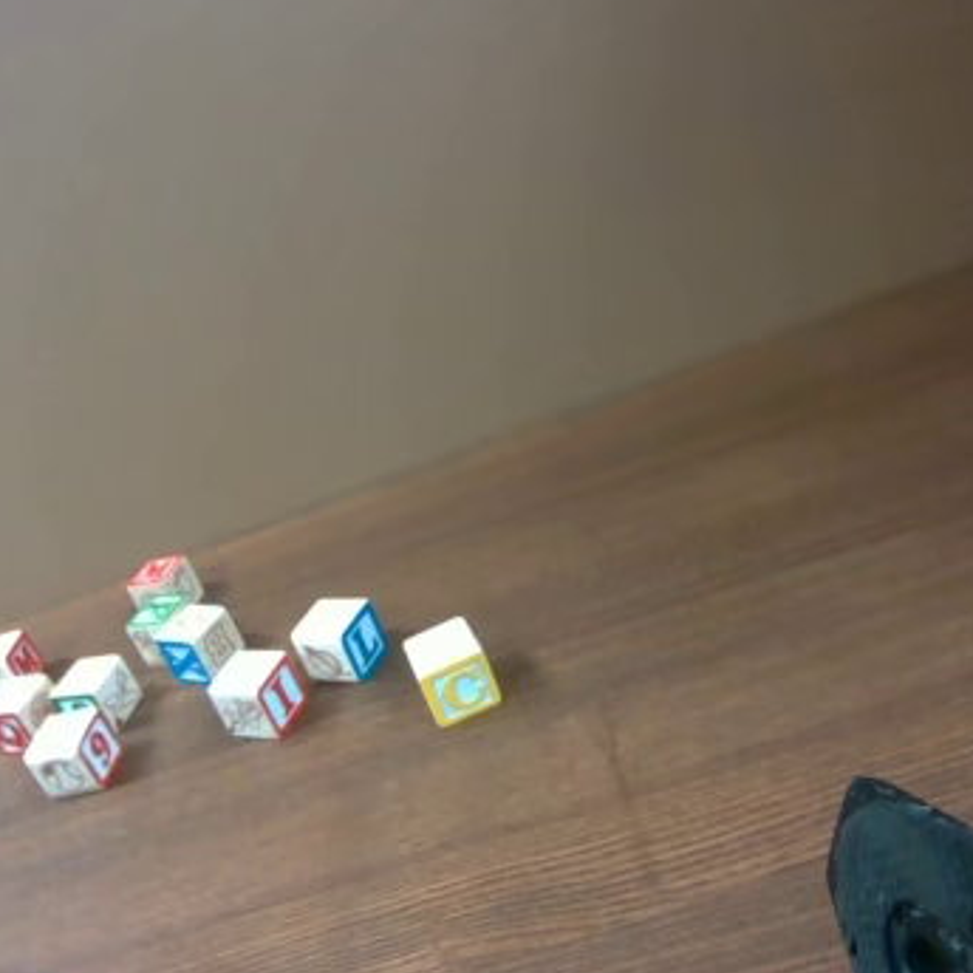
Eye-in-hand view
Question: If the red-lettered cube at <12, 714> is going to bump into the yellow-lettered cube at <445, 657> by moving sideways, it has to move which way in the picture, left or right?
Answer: Right

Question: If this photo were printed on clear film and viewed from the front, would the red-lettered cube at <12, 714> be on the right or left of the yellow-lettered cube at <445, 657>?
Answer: Left

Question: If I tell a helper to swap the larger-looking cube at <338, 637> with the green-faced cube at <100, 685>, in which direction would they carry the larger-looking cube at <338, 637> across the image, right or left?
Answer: Left

